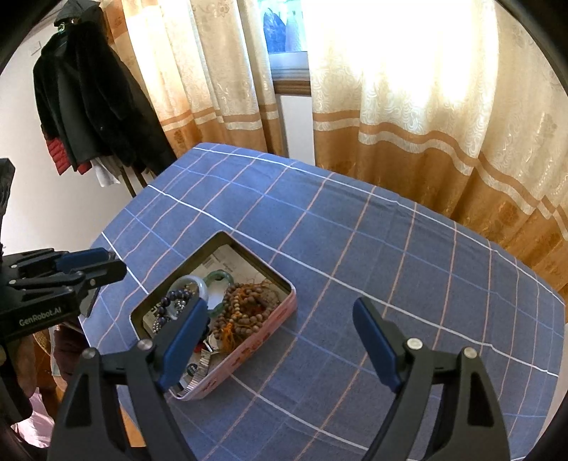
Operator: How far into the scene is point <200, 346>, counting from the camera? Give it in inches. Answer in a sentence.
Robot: The distance between the lens and point <200, 346> is 9.9 inches.
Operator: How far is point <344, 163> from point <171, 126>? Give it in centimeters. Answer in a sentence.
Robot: The vector from point <344, 163> to point <171, 126> has a length of 87.1 centimeters.
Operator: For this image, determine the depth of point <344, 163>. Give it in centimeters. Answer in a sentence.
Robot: Point <344, 163> lies at roughly 76.0 centimeters from the camera.
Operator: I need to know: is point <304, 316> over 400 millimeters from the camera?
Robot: no
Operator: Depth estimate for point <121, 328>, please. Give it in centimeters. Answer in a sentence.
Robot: The camera sees point <121, 328> at a depth of 27.8 centimeters.
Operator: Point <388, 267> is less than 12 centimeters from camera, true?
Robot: no
